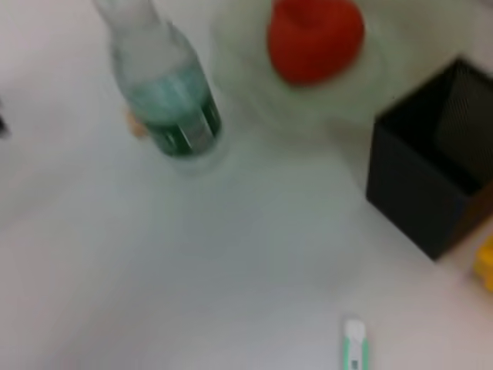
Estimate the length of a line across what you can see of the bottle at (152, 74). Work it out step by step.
Real size ≈ 5.7 cm
Edges: (119, 88), (197, 57)
Size in pixels = √((197 − 119)² + (88 − 57)²) = 84 px
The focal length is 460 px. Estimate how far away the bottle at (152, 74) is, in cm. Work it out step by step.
Depth = focal length × real size ÷ size in pixels = 460 × 5.7 ÷ 84 = 31.2 cm
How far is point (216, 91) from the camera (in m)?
0.430
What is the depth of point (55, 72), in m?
0.476
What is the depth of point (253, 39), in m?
0.422
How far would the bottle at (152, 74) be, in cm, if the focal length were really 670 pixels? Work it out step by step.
Depth = focal length × real size ÷ size in pixels = 670 × 5.7 ÷ 84 = 45.5 cm
